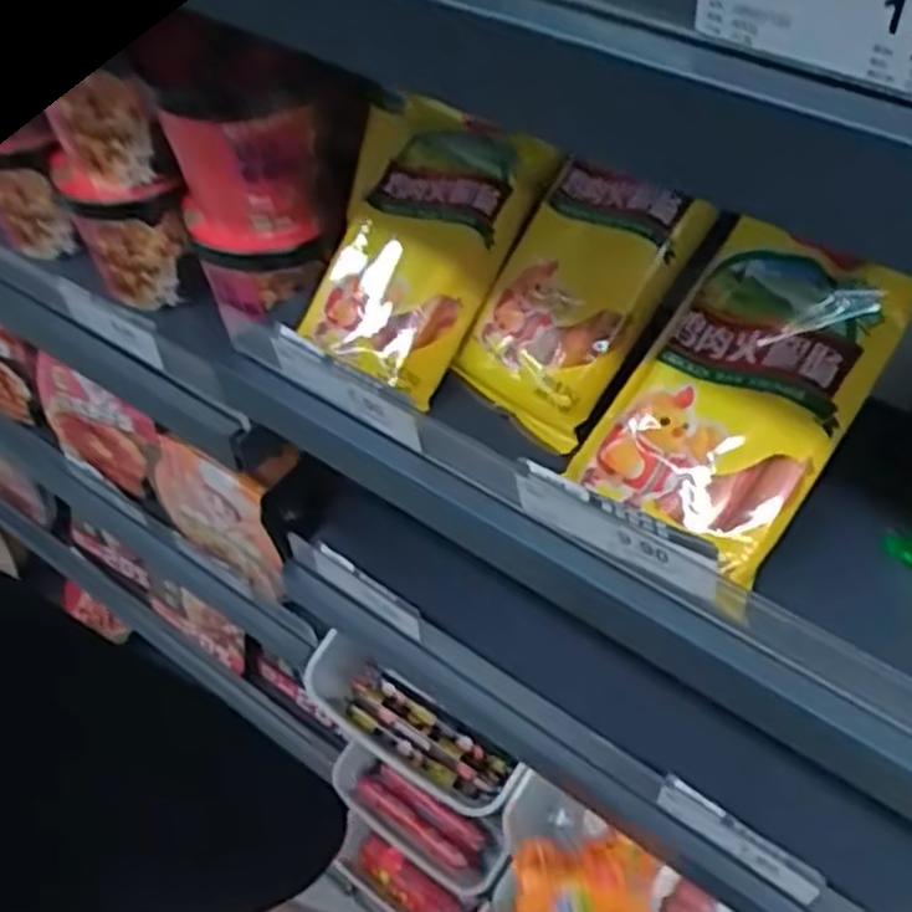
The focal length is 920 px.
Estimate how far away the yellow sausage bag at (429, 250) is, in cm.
49.5
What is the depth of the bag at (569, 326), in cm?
47.7
